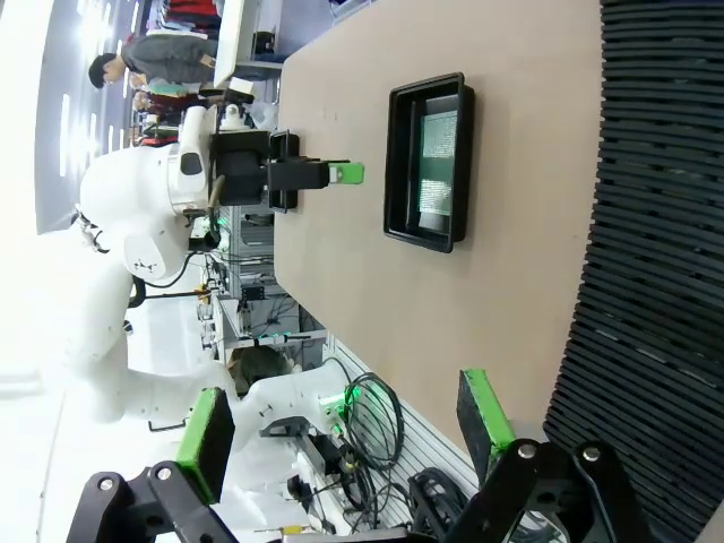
> As seen in the photo, which lies farther from the camera: the spot at (635, 108) or the spot at (508, 44)? Reply in plain English.
Of the spot at (635, 108) and the spot at (508, 44), the camera is farther from the spot at (508, 44).
> How far do you reckon the spot at (177, 206) is from the spot at (635, 108)? A rough figure will do. Reply in plain English.
Measured point to point, the spot at (177, 206) and the spot at (635, 108) are 45 cm apart.
> What's the camera's distance to the spot at (643, 35)? A rough figure will do. Reply in plain English.
The camera depth at the spot at (643, 35) is 20 cm.
> Which is nearest the camera out of the spot at (548, 97) and the spot at (177, 206)? Reply in plain English.
Of the spot at (548, 97) and the spot at (177, 206), the one in front from the camera's view is the spot at (548, 97).
